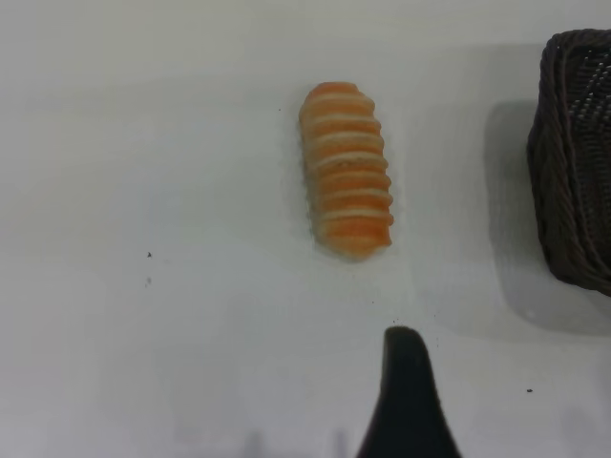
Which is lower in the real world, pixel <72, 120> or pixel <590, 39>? pixel <72, 120>
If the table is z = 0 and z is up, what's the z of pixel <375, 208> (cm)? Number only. 3.6
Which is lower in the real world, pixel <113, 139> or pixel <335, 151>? pixel <113, 139>
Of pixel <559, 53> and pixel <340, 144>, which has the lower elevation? pixel <340, 144>
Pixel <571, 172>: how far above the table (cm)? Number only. 9.3
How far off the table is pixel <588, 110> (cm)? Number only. 2.5
